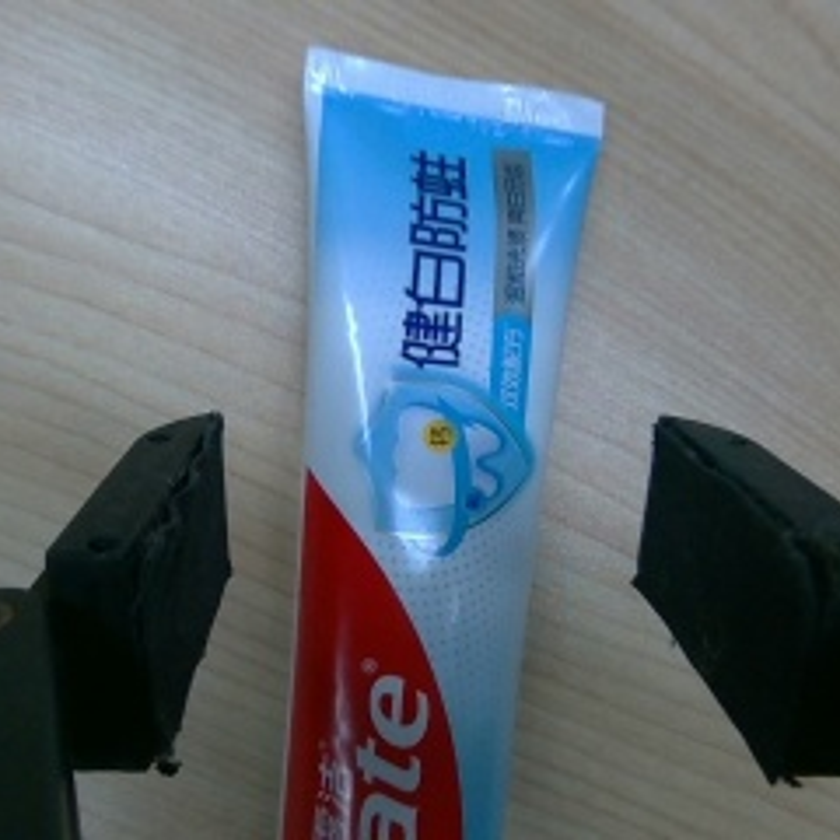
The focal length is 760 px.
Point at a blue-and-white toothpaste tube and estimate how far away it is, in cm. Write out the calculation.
Position in the image: (449, 159)
Opposite edges: (305, 444), (543, 451)
Span in the image = √((543 − 305)² + (451 − 444)²) = 238 px
Actual span ≈ 4.1 cm
Distance from the camera = focal length × actual span / span in the image = 760 × 4.1 / 238 = 13.1 cm
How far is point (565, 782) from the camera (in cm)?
15.2
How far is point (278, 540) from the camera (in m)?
0.149
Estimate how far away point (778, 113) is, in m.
0.156
